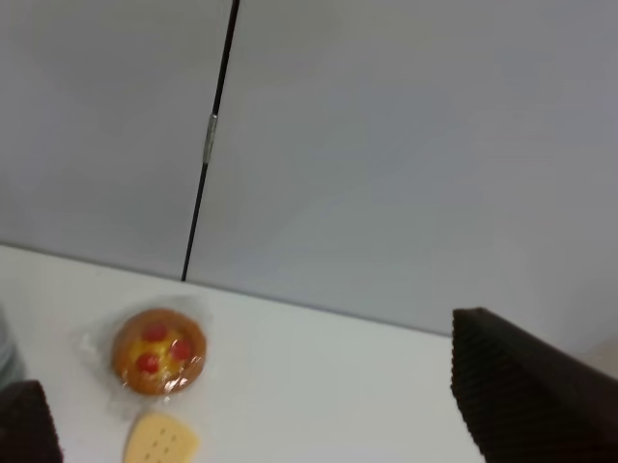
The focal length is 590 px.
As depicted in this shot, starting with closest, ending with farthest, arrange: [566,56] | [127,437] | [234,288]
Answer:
[566,56], [127,437], [234,288]

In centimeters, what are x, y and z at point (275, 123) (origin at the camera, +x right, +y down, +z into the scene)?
(-2.4, -7.2, 39.1)

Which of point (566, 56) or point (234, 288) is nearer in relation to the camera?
point (566, 56)

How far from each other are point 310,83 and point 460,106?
9.6cm

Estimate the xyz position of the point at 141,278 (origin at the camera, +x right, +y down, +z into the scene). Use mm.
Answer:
(-147, 40, 510)

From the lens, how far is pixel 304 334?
1.725 ft

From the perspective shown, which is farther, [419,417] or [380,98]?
[419,417]

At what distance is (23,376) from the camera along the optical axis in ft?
1.448

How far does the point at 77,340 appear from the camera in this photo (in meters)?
0.467

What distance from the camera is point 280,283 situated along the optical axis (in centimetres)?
55.8

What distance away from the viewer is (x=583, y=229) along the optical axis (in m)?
0.467

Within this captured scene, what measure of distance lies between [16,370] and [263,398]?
0.615 feet

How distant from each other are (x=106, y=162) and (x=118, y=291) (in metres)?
0.123

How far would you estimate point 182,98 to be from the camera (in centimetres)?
37.6

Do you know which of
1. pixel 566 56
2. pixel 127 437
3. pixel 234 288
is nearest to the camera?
pixel 566 56

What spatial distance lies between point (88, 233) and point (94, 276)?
38mm

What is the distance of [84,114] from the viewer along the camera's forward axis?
391 millimetres

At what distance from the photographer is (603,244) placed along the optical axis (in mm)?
483

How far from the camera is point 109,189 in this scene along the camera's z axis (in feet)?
1.497

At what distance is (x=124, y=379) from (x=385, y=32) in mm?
321

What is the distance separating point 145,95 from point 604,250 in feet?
1.244

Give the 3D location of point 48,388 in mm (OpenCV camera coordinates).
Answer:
(-195, 116, 443)
